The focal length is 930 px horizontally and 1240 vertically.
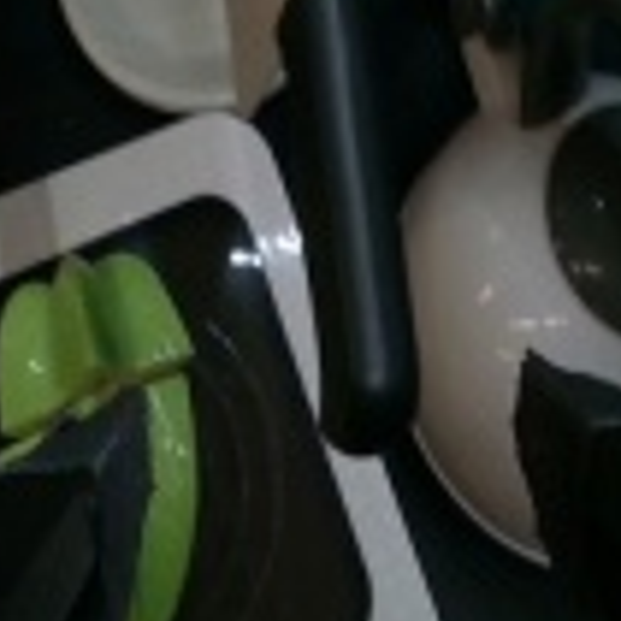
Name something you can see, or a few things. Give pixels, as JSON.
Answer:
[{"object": "black handle", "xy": [363, 204]}]

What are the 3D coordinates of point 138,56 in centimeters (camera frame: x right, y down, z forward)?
(-6.6, -7.4, 35.8)

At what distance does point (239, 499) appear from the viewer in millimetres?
295

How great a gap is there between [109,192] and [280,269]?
62mm

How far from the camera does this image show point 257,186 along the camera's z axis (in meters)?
0.329

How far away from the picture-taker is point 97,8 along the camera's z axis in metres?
0.363

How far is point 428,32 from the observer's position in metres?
0.386

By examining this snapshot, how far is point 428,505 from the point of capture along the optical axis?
32.2 centimetres

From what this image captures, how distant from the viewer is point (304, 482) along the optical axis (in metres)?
0.299

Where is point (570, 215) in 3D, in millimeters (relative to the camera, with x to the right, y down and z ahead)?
(78, -21, 280)

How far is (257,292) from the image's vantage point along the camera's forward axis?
0.318m

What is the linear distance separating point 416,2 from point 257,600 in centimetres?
20.4

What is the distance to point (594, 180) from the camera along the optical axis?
280 mm
